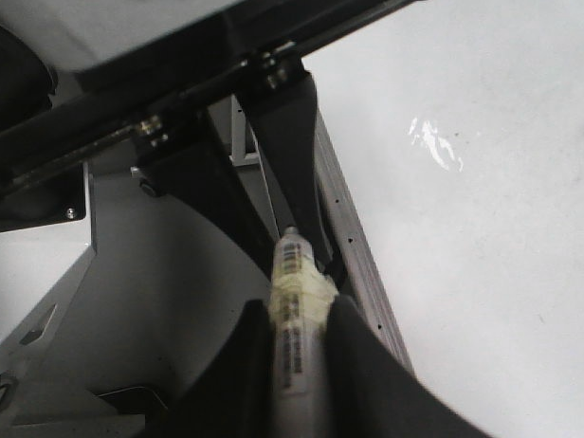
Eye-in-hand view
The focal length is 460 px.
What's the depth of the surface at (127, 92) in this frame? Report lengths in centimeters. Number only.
13.5
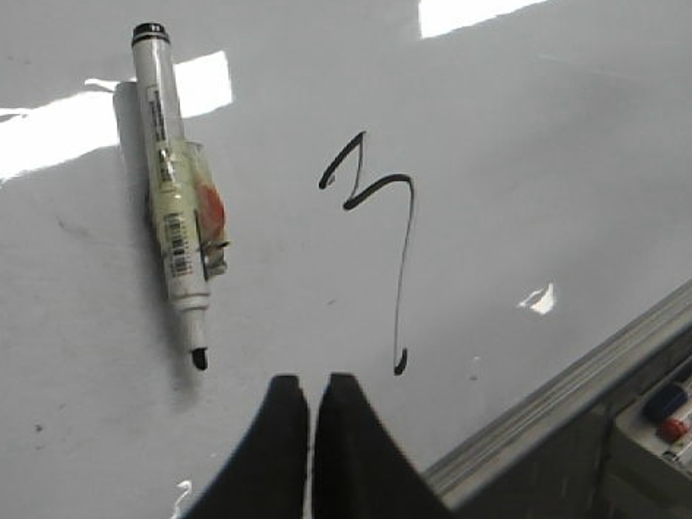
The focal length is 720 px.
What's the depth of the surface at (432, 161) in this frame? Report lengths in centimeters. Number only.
34.0
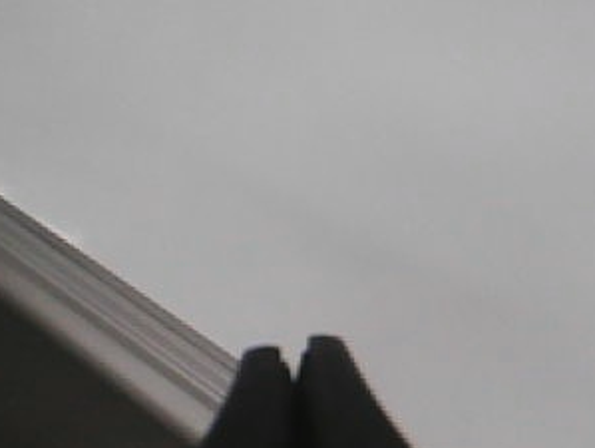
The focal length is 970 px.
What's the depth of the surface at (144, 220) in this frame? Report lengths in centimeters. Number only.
23.2
